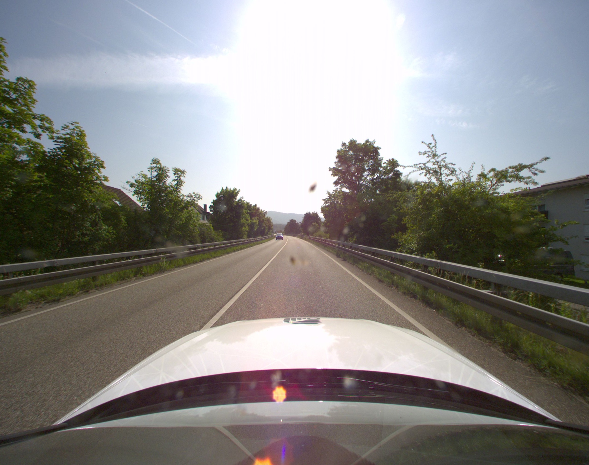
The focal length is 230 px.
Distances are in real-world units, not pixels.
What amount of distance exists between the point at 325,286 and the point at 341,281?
3.10ft

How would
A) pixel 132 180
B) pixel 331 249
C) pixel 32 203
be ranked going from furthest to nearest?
pixel 331 249 > pixel 132 180 > pixel 32 203

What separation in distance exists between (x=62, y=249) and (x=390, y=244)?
44.5 feet

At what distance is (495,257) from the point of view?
5.42 meters

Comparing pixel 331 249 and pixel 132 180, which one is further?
pixel 331 249

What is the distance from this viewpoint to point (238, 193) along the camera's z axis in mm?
29825

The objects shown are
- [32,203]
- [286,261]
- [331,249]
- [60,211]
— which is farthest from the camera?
[331,249]

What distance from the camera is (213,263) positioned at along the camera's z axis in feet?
43.3

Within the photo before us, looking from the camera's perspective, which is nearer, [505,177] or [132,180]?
[505,177]

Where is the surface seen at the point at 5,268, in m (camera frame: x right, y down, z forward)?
(-7.51, 0.92, 6.01)

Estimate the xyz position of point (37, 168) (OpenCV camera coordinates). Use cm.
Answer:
(-714, -176, 641)

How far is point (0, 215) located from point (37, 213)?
830 mm

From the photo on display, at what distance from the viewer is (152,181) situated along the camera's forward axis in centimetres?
1178

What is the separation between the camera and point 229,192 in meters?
29.0

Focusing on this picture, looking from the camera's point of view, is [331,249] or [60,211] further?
[331,249]

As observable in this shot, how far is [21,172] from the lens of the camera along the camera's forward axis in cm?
569

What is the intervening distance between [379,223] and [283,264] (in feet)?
21.3

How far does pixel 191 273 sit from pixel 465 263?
393 inches

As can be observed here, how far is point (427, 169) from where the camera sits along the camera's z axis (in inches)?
316

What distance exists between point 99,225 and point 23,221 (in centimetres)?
202

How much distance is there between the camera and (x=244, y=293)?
6297 millimetres

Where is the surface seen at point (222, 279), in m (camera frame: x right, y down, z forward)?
(-2.69, 1.74, 8.44)

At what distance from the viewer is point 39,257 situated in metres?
6.84
